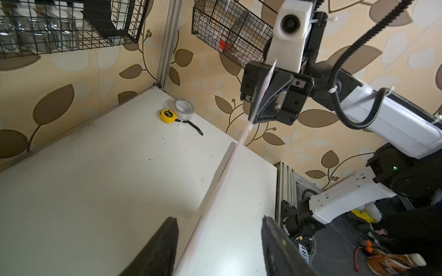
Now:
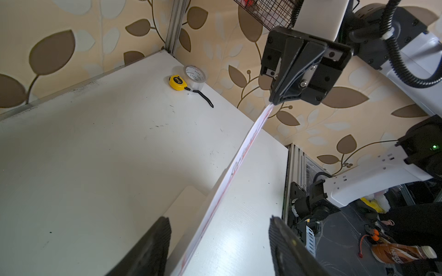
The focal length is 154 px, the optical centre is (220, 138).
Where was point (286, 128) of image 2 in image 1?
[273, 148]
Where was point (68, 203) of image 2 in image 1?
[65, 245]
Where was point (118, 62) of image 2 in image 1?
[112, 102]
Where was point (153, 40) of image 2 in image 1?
[145, 79]
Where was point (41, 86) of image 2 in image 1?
[41, 133]
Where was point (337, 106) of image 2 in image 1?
[315, 126]
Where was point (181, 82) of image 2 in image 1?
[171, 115]
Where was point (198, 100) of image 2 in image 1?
[188, 129]
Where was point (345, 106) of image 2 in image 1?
[322, 125]
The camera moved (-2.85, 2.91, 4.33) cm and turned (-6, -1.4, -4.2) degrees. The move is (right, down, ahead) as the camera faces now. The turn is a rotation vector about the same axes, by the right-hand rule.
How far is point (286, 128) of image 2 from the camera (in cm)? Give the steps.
Match in image 1: (273, 148)
Lens distortion: small
Without the rotation = (273, 148) rotated by (6, 1.4, 4.2) degrees = (277, 136)
Shift in x = 277 - 286 = -9 px, too small to triangulate
Depth by eye ≈ 74.7 cm
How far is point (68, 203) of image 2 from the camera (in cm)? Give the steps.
Match in image 1: (65, 245)
Lens distortion: small, but non-square pixels can throw off triangulation
Depth by eye ≈ 29.6 cm
